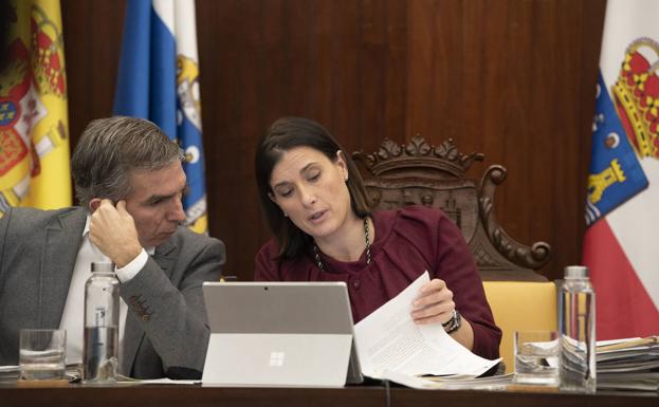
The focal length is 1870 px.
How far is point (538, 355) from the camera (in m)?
3.15
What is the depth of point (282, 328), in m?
3.19
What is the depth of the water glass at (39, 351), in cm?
322.5
